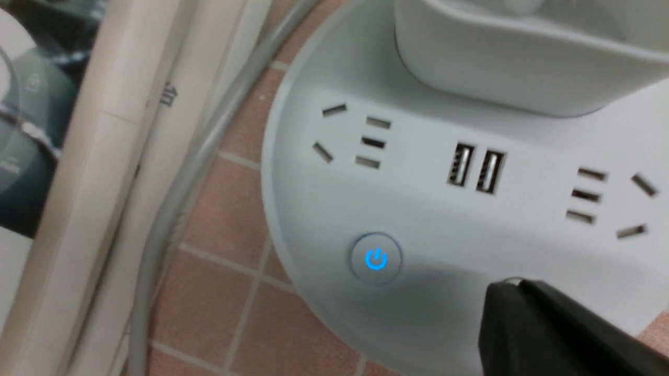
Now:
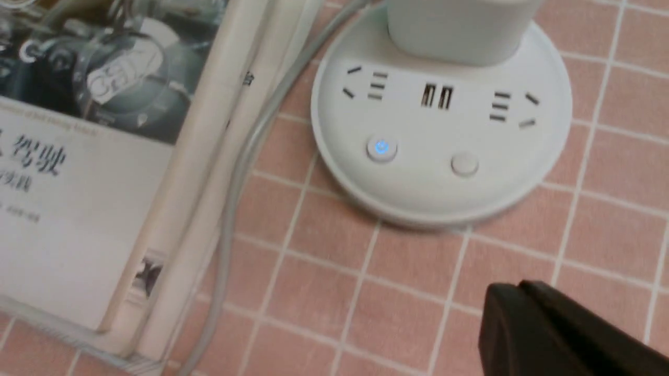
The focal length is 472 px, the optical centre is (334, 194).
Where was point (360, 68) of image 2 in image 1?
[345, 106]
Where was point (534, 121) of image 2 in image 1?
[644, 229]
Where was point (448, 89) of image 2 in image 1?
[496, 154]
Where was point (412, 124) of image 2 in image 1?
[428, 217]
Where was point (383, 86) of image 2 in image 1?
[383, 144]
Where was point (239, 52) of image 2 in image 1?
[140, 67]
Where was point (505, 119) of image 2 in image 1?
[593, 220]
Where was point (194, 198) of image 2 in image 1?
[79, 306]
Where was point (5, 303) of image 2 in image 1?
out of view
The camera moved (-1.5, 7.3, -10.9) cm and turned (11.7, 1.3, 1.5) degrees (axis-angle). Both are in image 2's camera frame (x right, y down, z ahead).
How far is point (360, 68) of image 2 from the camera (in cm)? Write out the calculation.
Match in image 1: (345, 106)
Lens distortion: small
With the camera's turn undone = (345, 106) rotated by (-11.7, -1.3, -1.5) degrees = (333, 203)
Disparity in y = 203 - 68 = 135 px
Pixels from centre = 203 - 194 = 9 px
Depth = (focal length * move down - pixels from centre * move ahead) / disparity = (472 * 7.3 - 9 * (-10.9)) / 135 = (3445.6 - (-98.1)) / 135 = 3543.7 / 135 = 26.2 cm
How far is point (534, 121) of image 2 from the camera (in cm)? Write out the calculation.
Match in image 1: (644, 229)
Lens distortion: small
With the camera's turn undone = (644, 229) rotated by (-11.7, -1.3, -1.5) degrees = (641, 319)
Disparity in y = 319 - 121 = 198 px
Pixels from centre = 319 - 194 = 125 px
Depth = (focal length * move down - pixels from centre * move ahead) / disparity = (472 * 7.3 - 125 * (-10.9)) / 198 = (3445.6 - (-1362.5)) / 198 = 4808.1 / 198 = 24.3 cm
